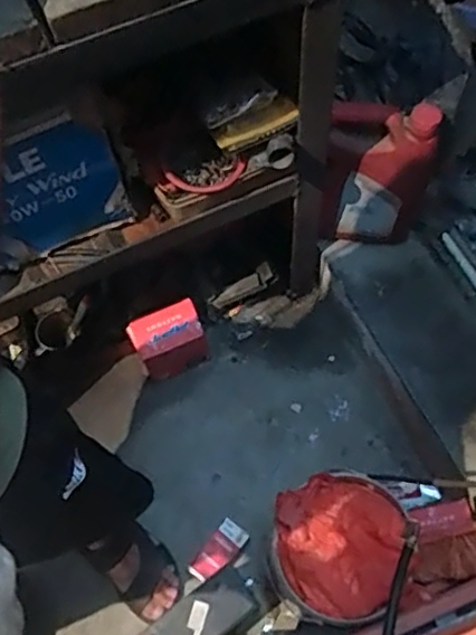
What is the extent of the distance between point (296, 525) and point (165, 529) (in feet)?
1.301

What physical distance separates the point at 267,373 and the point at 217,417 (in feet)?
0.439

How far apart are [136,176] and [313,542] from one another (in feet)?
1.865

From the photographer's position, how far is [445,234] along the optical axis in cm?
131.5

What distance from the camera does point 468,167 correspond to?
1.328 m

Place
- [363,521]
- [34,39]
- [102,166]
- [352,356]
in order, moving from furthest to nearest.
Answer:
[352,356] > [363,521] > [102,166] > [34,39]

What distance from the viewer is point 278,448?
128.1 cm

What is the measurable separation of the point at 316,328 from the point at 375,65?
0.538m

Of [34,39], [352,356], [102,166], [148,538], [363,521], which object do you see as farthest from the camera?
[352,356]

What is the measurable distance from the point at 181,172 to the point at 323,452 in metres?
0.647

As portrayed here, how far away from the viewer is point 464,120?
1.289m

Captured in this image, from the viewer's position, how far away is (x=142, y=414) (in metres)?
1.377

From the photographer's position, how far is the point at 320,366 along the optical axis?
137.0 centimetres

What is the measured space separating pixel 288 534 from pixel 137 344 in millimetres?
464

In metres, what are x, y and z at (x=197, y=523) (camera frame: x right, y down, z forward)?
(-0.075, 0.389, 1.273)

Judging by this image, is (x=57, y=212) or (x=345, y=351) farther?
(x=345, y=351)

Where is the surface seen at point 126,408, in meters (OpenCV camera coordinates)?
(-0.227, 0.187, 1.390)

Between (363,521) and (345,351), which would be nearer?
(363,521)

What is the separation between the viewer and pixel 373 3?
1.151m

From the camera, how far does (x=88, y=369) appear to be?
1336 mm

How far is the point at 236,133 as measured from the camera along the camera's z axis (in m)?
0.891

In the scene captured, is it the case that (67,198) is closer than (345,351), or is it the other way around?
(67,198)

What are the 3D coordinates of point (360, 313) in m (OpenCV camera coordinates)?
(0.233, -0.007, 1.255)
